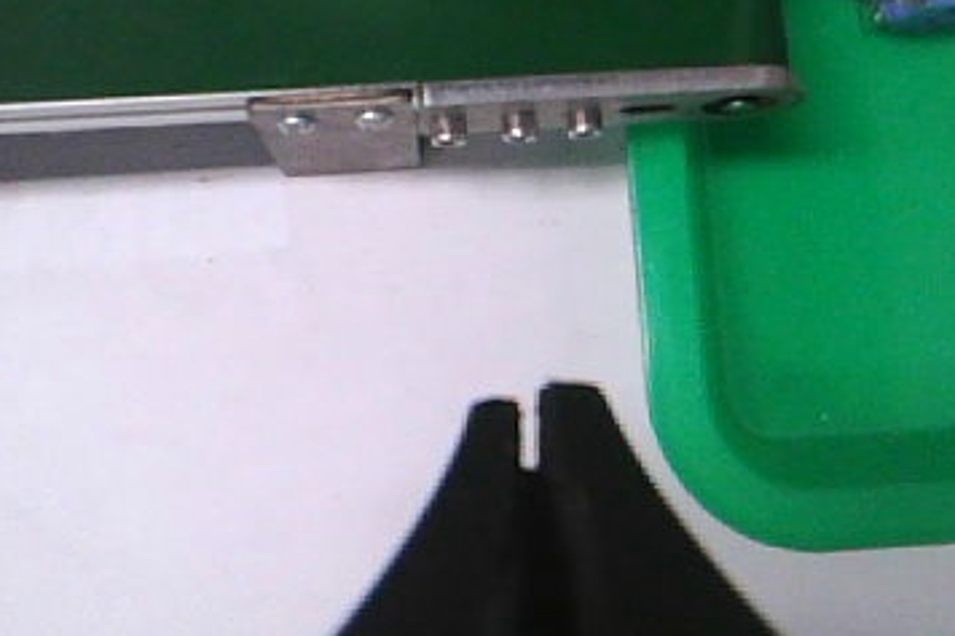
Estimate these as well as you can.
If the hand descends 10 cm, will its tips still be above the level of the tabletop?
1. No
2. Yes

2

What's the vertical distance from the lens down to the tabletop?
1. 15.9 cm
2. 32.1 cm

2

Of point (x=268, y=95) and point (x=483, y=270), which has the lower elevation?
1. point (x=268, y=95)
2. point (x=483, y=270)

2

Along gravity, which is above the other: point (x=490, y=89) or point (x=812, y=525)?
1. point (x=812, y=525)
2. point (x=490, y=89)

2

